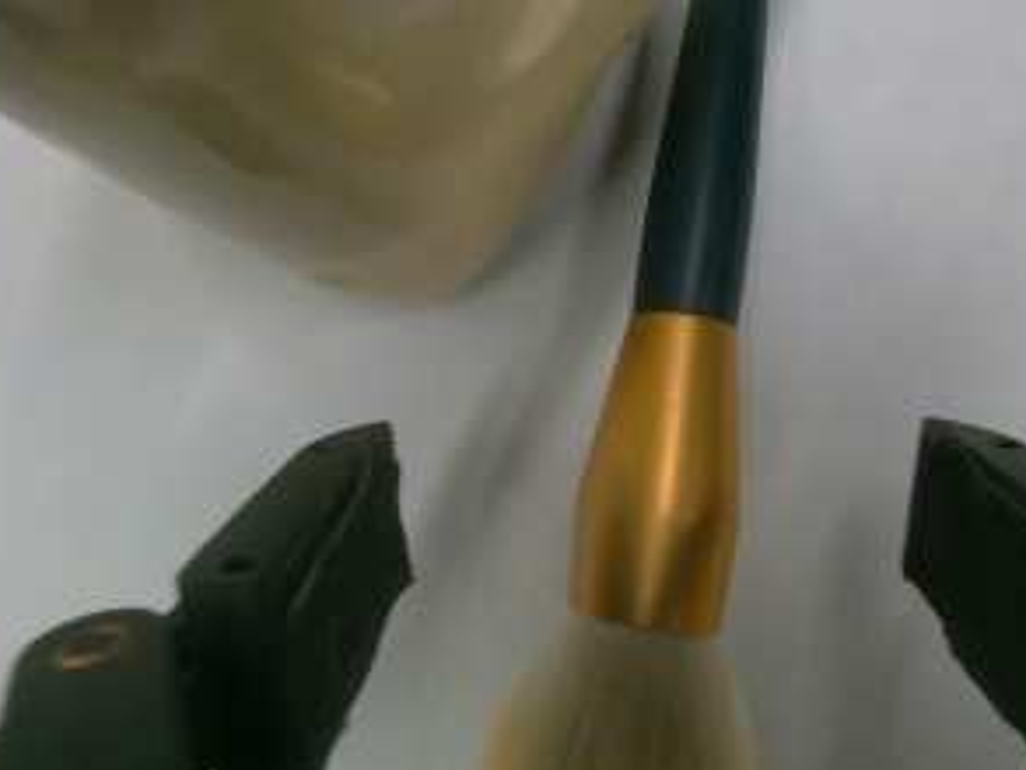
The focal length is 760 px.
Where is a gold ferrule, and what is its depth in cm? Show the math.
Pixel: (656, 505)
Endpoints: (645, 628), (680, 315)
Size in pixels = √((680 - 645)² + (628 - 315)²) = 315 px
Actual size ≈ 4.5 cm
Distance = focal length × actual size / size in pixels = 760 × 4.5 / 315 = 10.9 cm
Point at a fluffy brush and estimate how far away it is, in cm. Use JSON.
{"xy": [621, 761], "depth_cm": 9.5}
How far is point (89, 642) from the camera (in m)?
0.061
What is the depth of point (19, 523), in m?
0.132
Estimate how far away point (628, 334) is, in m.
0.116
